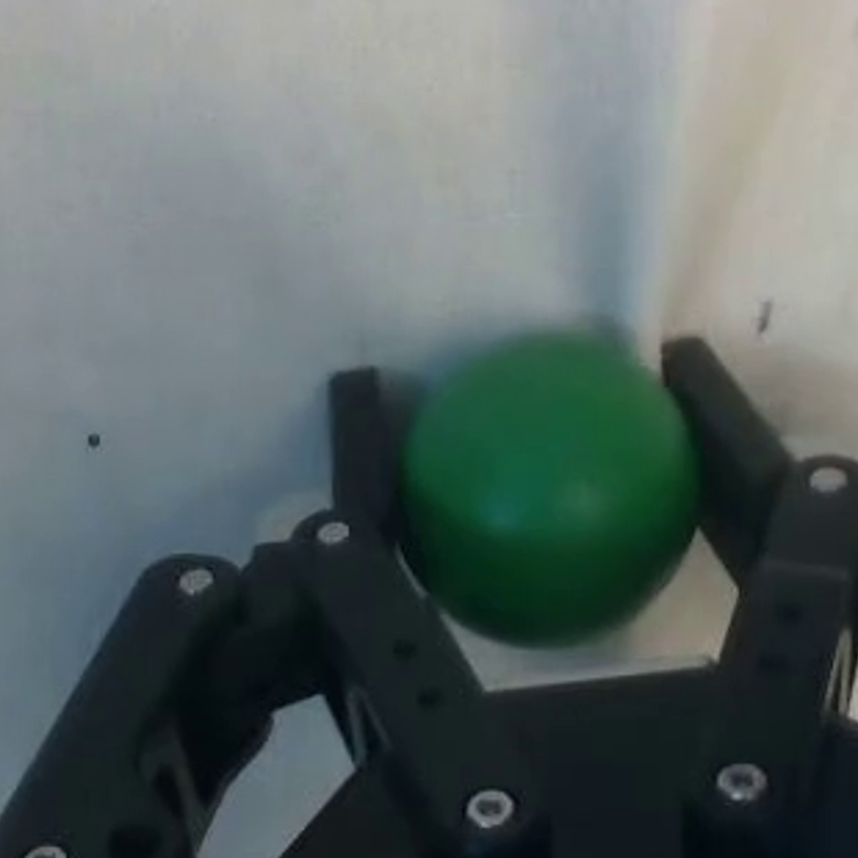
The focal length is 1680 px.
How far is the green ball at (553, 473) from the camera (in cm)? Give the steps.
True size ~ 4.5 cm
Edge pixels: (553, 330), (553, 646)
Size in pixels = 646 - 330 = 316 px
Depth = focal length * true size / size in pixels = 1680 * 4.5 / 316 = 23.9 cm
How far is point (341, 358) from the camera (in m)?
0.252
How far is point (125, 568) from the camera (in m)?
0.280
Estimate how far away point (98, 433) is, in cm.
26.3
